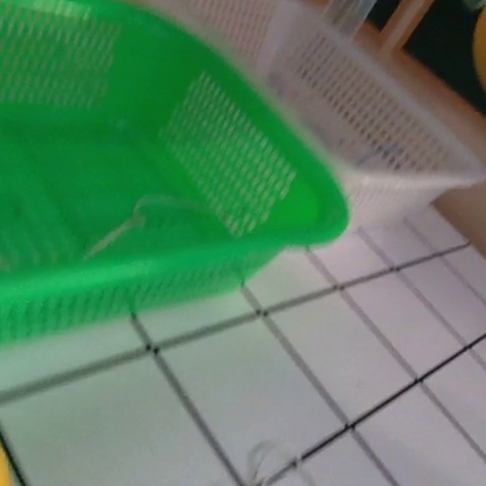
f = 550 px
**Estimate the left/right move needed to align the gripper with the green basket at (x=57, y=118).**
15.2 centimeters left

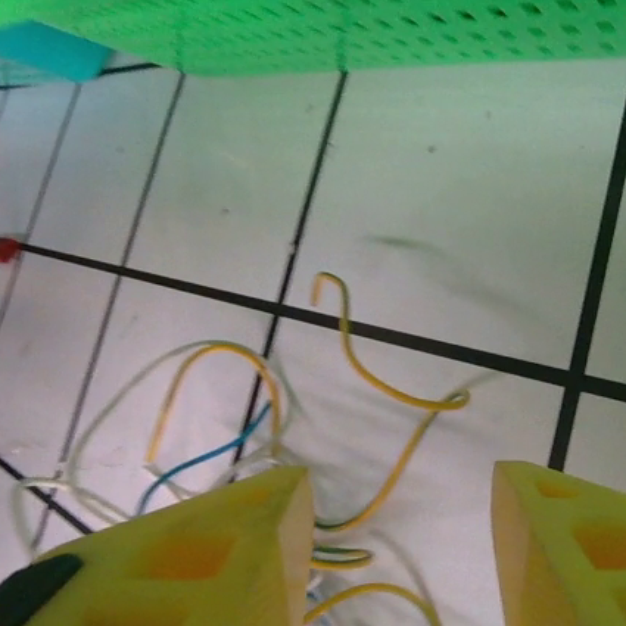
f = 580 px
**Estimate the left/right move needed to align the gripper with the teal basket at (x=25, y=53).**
17.3 centimeters left

